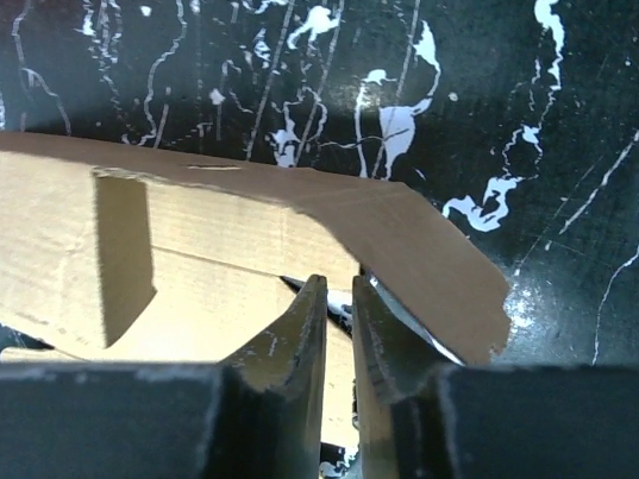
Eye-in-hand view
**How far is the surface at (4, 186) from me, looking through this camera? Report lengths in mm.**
~133 millimetres

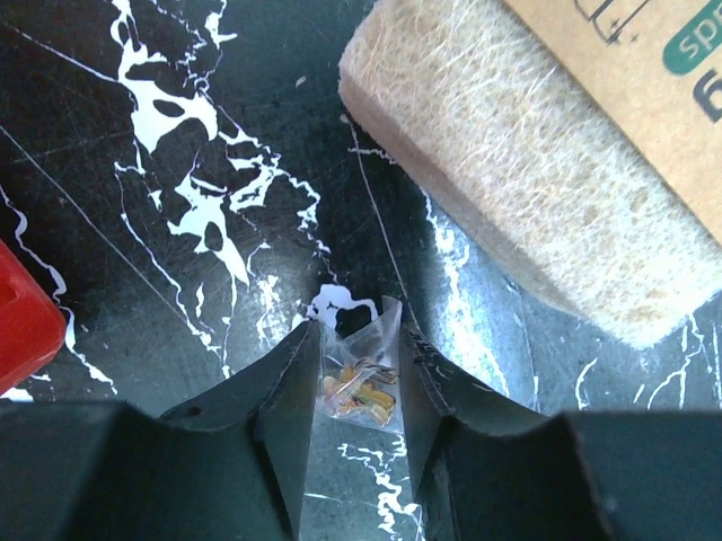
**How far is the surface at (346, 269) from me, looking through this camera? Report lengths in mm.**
~149 millimetres

